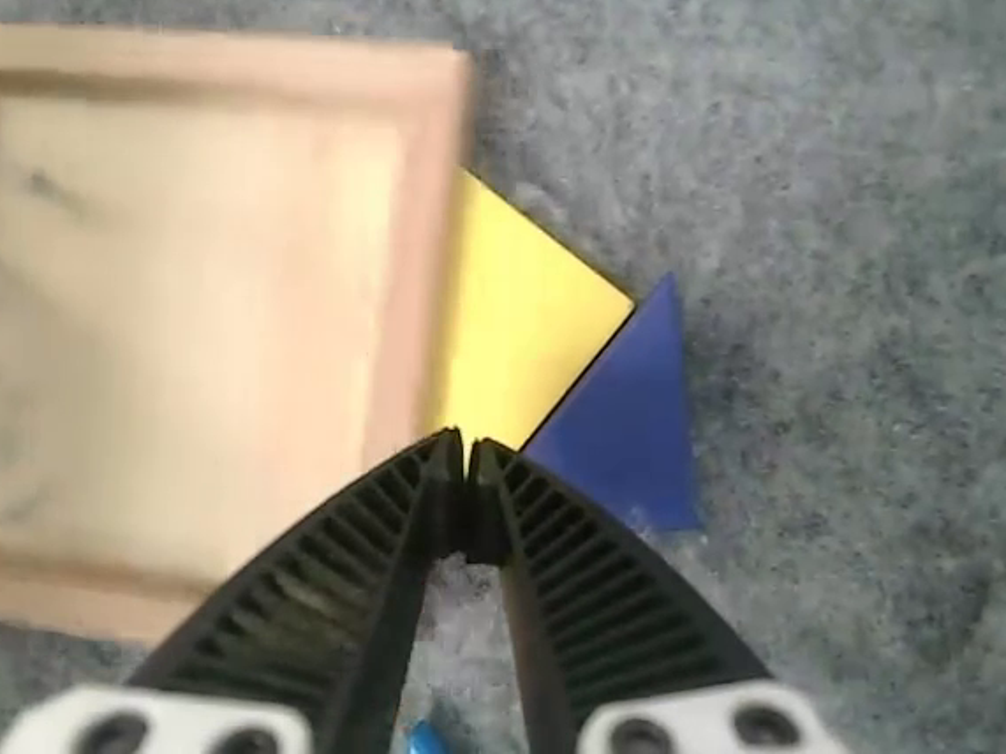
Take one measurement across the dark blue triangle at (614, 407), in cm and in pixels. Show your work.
Actual span ≈ 2.5 cm
Edge pixels: (552, 413), (687, 401)
Span in pixels = √((687 − 552)² + (413 − 401)²) = 136 px
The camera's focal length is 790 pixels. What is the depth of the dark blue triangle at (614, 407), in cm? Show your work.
Depth = focal length × actual span ÷ span in pixels = 790 × 2.5 ÷ 136 = 14.5 cm
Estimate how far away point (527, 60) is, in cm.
16.4
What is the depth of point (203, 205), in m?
0.17
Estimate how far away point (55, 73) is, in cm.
17.3
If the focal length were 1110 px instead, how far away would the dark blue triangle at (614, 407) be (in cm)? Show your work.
Depth = focal length × actual span ÷ span in pixels = 1110 × 2.5 ÷ 136 = 20.4 cm
